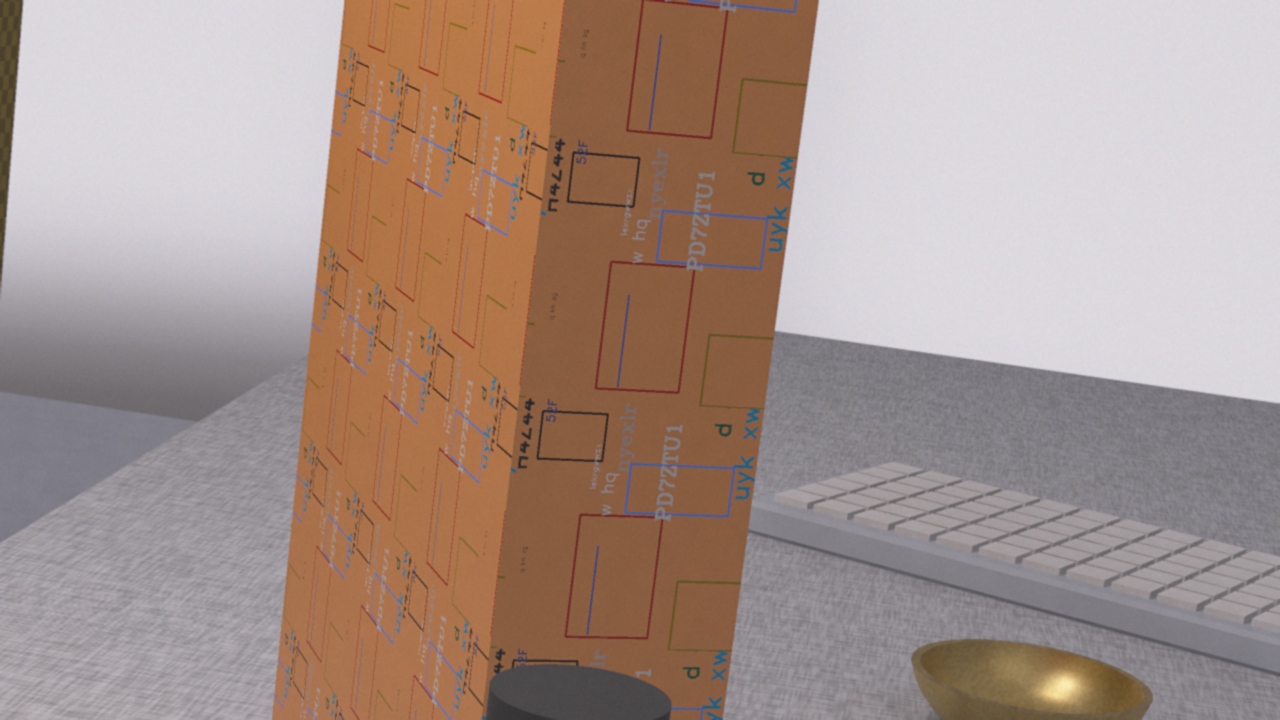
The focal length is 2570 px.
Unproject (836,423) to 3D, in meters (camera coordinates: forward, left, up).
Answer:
(1.328, -0.102, -0.033)

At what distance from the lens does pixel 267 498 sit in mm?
1034

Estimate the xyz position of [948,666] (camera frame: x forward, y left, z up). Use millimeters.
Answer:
(864, -104, -103)

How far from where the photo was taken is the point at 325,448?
2.258ft

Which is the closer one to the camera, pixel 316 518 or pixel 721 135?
pixel 721 135

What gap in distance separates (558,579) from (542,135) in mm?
93

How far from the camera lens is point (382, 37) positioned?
653mm

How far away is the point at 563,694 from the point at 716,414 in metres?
0.136

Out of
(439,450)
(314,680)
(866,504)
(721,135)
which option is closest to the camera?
(721,135)

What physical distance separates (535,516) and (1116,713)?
13.18 inches

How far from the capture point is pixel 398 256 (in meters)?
0.626

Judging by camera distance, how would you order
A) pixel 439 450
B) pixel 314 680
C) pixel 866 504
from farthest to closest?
pixel 866 504 > pixel 314 680 > pixel 439 450

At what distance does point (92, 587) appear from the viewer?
885mm

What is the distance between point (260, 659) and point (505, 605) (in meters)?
0.311

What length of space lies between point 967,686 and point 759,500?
0.224 metres

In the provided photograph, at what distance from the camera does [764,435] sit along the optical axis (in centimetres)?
127.6

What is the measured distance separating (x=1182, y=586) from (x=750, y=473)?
498 mm

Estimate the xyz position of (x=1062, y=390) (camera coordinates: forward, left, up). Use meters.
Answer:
(1.508, -0.248, -0.018)

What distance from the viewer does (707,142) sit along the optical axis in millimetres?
530

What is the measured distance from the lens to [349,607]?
0.654m

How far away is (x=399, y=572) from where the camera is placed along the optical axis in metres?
0.609

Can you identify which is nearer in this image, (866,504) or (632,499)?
(632,499)

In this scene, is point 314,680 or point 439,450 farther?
point 314,680
